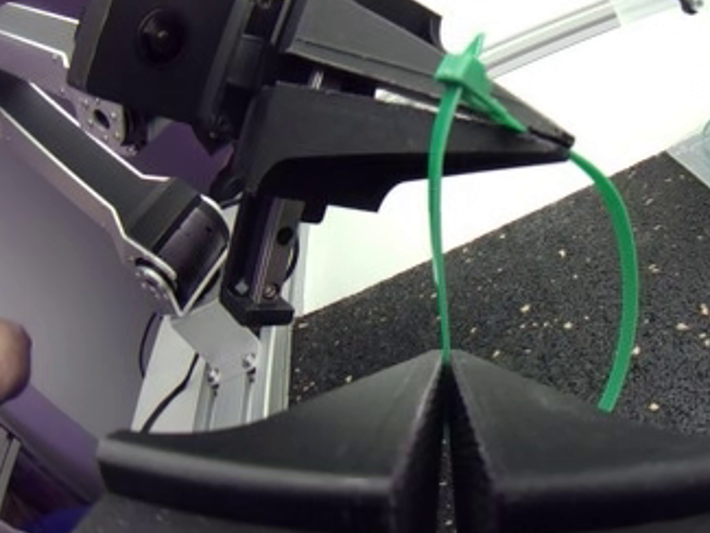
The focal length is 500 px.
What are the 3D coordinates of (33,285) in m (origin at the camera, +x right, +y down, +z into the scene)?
(-0.976, 0.073, 1.270)

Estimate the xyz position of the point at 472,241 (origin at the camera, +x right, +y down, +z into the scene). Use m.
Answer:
(0.097, -0.020, 0.400)

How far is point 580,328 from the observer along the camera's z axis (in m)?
0.28

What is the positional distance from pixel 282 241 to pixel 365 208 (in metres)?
0.03

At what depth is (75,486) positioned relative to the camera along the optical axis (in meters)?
1.25

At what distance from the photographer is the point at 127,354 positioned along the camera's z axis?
5.012 ft

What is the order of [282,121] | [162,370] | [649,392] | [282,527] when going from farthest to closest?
[162,370] > [649,392] > [282,121] > [282,527]

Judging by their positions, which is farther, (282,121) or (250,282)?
(250,282)

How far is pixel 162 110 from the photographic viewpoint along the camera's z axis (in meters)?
0.14

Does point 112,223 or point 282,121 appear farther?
point 112,223

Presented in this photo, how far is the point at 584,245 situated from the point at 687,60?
151mm

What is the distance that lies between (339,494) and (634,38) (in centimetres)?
35.9

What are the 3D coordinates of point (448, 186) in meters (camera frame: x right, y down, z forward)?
(0.096, -0.082, 0.501)

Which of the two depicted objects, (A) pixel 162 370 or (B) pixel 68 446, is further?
(B) pixel 68 446

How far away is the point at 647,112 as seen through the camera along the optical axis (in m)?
0.42

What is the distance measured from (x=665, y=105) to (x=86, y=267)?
1596 mm

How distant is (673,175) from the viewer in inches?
12.73

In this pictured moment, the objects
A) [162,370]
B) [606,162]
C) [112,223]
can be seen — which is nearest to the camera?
[112,223]

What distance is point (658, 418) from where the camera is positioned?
21.4cm

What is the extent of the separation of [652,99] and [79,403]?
1.58 m

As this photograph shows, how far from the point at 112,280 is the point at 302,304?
1315mm

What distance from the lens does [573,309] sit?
297 millimetres

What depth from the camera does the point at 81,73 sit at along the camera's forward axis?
0.402 feet
